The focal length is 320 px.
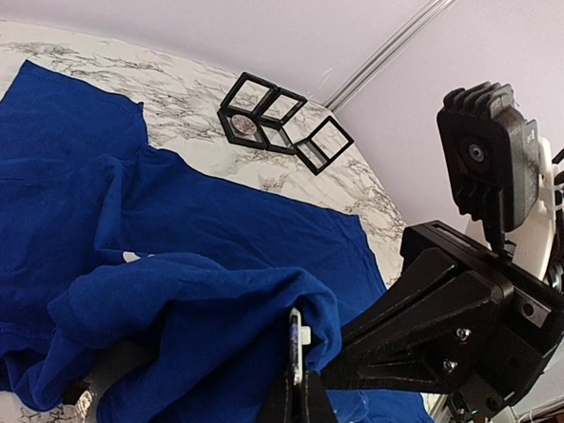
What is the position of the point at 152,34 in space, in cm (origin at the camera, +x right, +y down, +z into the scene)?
(-23.1, -31.2, 47.9)

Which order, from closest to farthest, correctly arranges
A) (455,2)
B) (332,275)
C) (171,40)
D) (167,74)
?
(332,275)
(167,74)
(171,40)
(455,2)

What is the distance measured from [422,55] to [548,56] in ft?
1.092

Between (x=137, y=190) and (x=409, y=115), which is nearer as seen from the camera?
(x=137, y=190)

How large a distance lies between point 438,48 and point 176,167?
73.8 centimetres

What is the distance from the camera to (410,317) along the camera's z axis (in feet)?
0.379

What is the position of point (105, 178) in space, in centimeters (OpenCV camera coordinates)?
(-16.5, -3.1, 26.7)

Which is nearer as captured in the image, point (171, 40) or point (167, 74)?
point (167, 74)

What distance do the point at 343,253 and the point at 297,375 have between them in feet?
1.294

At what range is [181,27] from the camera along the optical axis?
496 mm

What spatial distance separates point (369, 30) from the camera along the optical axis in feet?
2.305

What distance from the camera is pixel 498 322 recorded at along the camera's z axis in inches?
4.54

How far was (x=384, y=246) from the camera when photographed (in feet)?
1.896

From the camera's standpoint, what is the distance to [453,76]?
0.675 m

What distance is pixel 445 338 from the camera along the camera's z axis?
124mm

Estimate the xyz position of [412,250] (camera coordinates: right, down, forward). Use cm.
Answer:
(7.0, 2.1, 16.2)

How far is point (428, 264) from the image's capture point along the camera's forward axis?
136 millimetres

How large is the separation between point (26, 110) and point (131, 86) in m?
0.163

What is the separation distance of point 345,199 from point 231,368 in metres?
0.496

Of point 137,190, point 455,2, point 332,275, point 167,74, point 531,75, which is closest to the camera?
point 137,190

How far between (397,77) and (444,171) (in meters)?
0.287

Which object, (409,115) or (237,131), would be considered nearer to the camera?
(237,131)

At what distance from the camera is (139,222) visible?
27.6 cm
